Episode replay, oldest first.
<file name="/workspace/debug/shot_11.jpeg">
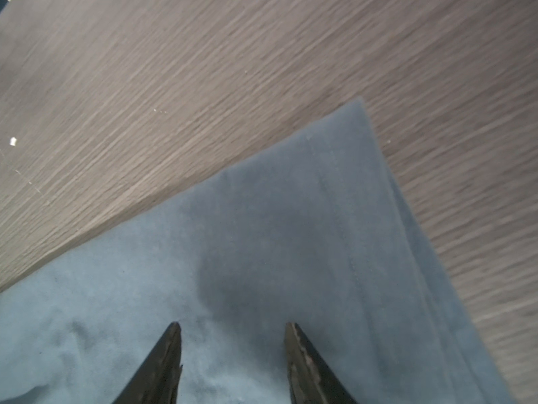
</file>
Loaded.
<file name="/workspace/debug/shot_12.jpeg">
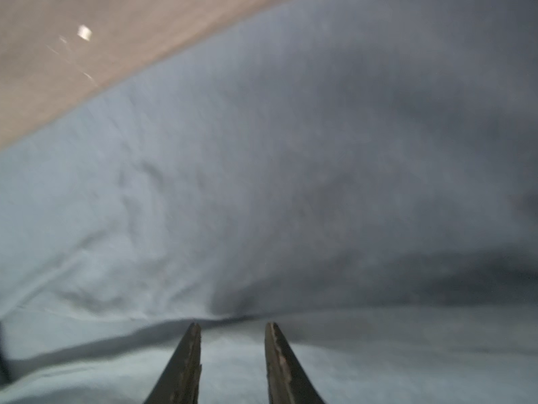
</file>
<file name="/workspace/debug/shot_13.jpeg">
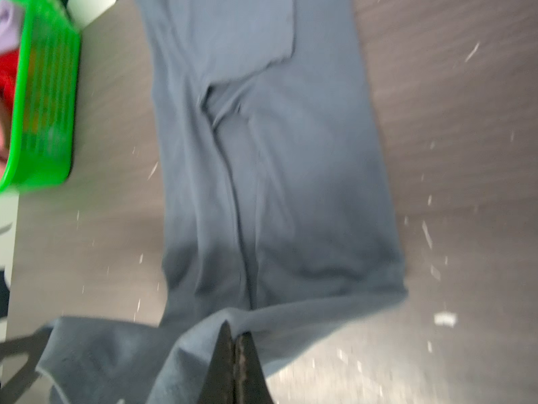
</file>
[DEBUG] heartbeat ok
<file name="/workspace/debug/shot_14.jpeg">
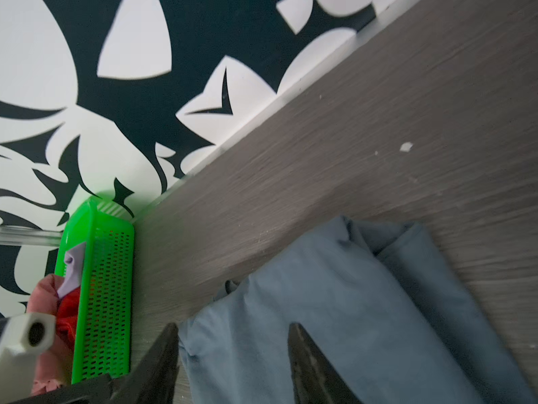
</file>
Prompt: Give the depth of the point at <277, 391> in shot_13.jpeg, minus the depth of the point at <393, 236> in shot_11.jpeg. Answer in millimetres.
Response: 105 mm

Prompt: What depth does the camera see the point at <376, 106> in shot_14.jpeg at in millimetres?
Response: 214 mm

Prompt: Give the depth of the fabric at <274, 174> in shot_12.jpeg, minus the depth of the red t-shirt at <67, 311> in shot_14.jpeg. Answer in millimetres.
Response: -218 mm

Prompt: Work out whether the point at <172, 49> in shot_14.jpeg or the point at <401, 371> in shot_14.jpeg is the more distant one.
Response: The point at <172, 49> in shot_14.jpeg

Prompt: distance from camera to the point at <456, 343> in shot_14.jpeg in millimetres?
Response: 153 mm

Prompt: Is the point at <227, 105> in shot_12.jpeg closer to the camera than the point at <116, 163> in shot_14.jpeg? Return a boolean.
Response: True

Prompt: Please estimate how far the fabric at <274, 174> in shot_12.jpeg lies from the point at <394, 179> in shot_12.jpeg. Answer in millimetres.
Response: 45 mm

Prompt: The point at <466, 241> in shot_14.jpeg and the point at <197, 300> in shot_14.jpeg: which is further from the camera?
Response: The point at <197, 300> in shot_14.jpeg

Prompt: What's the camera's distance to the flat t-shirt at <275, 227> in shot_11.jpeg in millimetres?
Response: 112 mm

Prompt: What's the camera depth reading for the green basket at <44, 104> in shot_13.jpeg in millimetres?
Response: 324 mm

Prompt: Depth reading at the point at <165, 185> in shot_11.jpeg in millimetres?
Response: 125 mm

